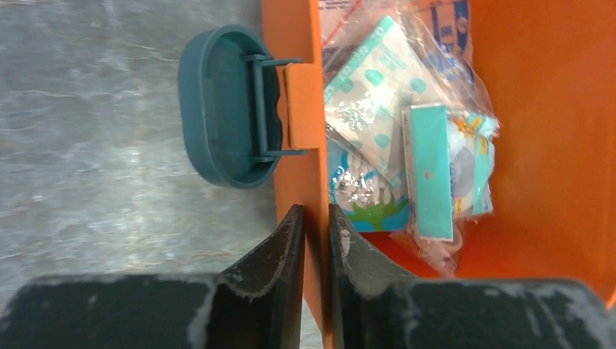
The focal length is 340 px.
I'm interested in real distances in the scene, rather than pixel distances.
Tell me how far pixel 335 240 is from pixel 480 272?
0.437ft

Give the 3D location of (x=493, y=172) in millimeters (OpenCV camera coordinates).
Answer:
(131, -1, 234)

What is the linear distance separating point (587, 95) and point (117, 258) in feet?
0.95

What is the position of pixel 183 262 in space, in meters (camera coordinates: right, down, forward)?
(-0.082, 0.058, 0.229)

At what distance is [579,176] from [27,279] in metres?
0.32

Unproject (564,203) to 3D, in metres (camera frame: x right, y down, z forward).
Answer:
(0.148, 0.017, 0.189)

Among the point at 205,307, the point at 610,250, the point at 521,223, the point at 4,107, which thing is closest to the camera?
the point at 205,307

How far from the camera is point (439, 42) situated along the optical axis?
231 millimetres

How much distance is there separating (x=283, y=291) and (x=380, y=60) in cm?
15.5

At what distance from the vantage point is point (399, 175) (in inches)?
7.92

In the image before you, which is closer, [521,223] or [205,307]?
[205,307]

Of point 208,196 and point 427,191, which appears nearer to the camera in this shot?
point 427,191

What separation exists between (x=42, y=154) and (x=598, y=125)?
30.8 cm

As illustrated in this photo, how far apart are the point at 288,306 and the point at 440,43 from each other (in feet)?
0.72

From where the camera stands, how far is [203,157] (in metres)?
0.10

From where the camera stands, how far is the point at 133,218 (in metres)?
0.22

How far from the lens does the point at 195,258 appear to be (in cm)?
23.1

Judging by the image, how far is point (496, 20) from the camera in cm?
22.0

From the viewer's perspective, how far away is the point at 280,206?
20.3cm

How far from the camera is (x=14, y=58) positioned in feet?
0.62

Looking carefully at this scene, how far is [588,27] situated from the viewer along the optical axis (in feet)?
0.57

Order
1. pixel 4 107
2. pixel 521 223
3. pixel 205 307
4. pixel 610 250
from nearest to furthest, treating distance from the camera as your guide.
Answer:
pixel 205 307 → pixel 610 250 → pixel 4 107 → pixel 521 223
